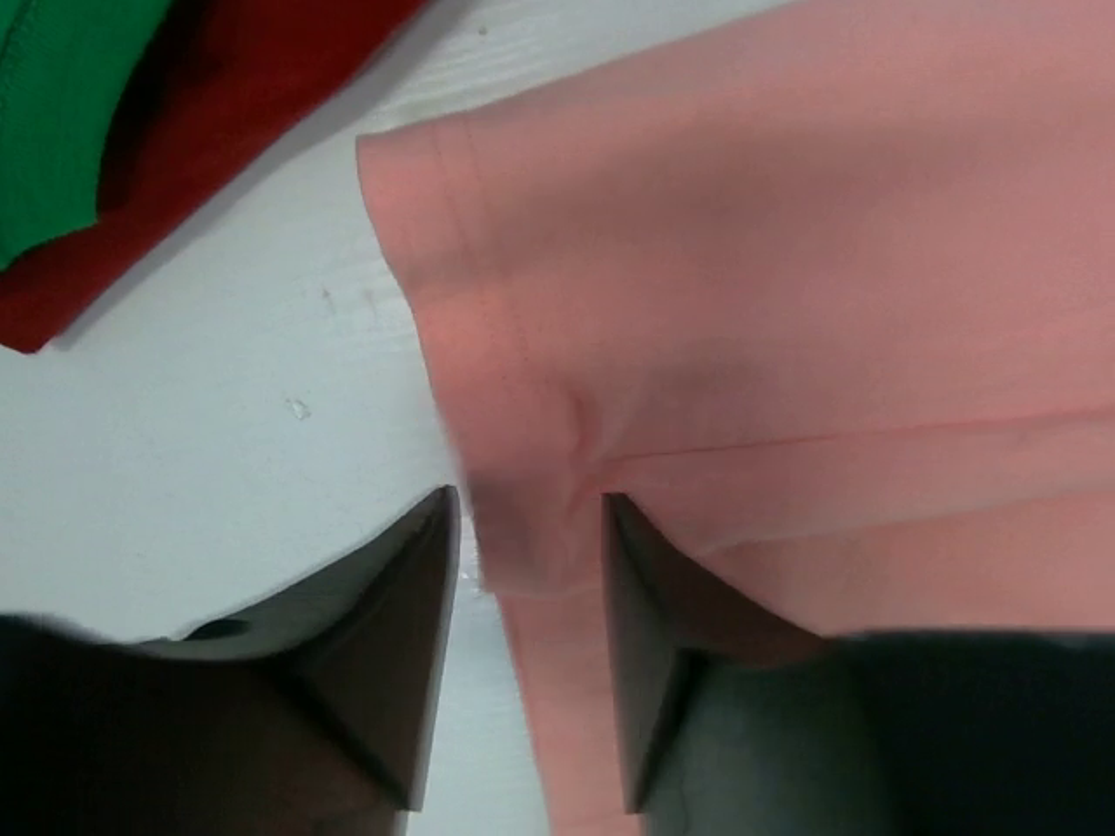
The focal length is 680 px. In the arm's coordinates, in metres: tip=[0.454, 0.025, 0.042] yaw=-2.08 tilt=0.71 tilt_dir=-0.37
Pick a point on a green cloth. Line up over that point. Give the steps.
Green cloth: at (72, 53)
Where the gripper would land: (544, 473)
Gap right in the image ≈ -0.079 m
Gap up in the image ≈ 0.086 m
Image right, in the arm's axes = (cos(yaw), sin(yaw)) = (cos(-2.08), sin(-2.08)) = (-0.487, -0.873)
Image up, in the arm's axes = (-sin(yaw), cos(yaw)) = (0.873, -0.487)
Move = gap right * image right + gap up * image up = -0.079 * (-0.487, -0.873) + 0.086 * (0.873, -0.487) = (0.114, 0.027) m
Target = tip + move = (0.454, 0.025) + (0.114, 0.027) = (0.568, 0.052) m
Distance to move = sqrt(0.114^2 + 0.027^2) = 0.117 m
Lined up before the move (within 0.02 m)? 0.117 >= 0.02, so no
